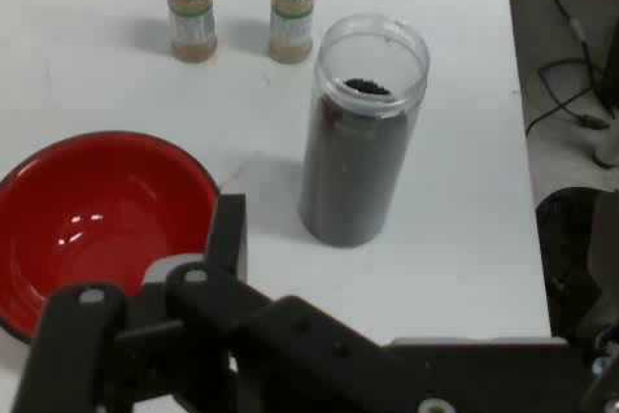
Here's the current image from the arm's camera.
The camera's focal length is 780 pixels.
[request] Toward the jar near (362,130) in the image: is the bowl near (90,224) moved up or down?
[reply] up
[request] Does the jar near (362,130) exceed the width that fits between gripper fingers opened to 3 centimetres?
[reply] yes
[request] Taking the jar near (362,130) as the reference point, is the bowl near (90,224) to the right or to the left in the picture?
[reply] left
